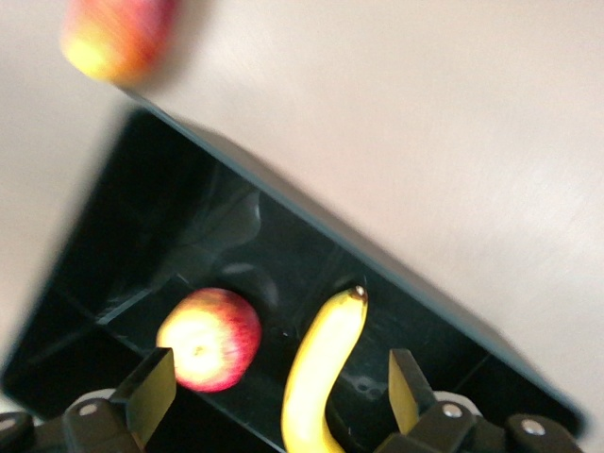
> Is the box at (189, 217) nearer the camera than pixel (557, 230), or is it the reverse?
pixel (557, 230)
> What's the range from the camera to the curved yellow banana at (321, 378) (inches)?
10.8
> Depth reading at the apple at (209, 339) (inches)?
10.2
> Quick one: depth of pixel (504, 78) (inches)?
9.9
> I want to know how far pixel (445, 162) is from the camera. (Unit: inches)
10.6
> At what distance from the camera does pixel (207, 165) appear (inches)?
11.7
